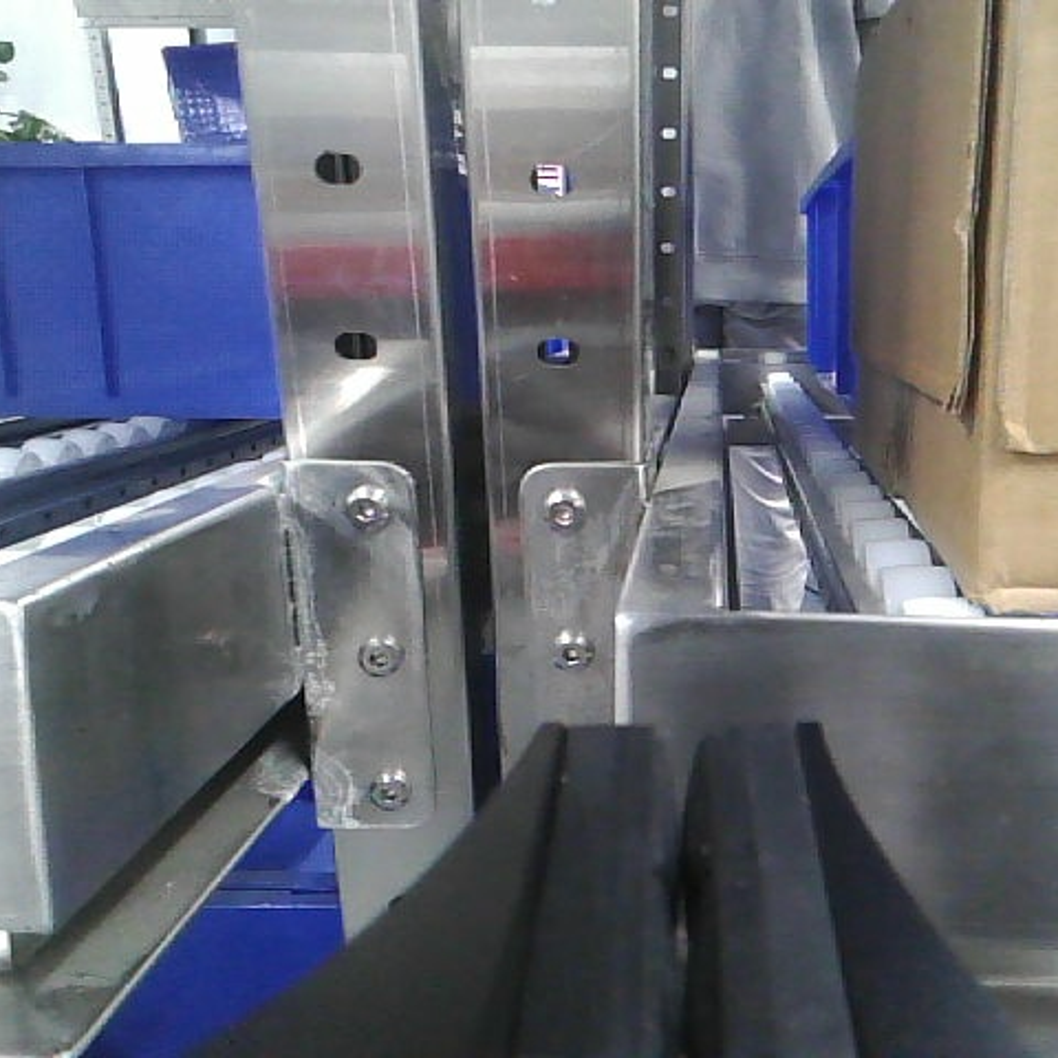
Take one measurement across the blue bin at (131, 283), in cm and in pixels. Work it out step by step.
True span ≈ 16.7 cm
Edges: (131, 146), (131, 413)
Span in the image = 413 - 146 = 267 px
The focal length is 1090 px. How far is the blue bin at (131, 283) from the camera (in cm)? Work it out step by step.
Depth = focal length · true span / span in the image = 1090 · 16.7 / 267 = 68.2 cm
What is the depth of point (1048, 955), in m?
0.223
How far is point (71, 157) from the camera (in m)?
0.671
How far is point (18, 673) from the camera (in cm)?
22.3
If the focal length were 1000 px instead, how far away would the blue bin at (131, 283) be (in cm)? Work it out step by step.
Depth = focal length · true span / span in the image = 1000 · 16.7 / 267 = 62.5 cm
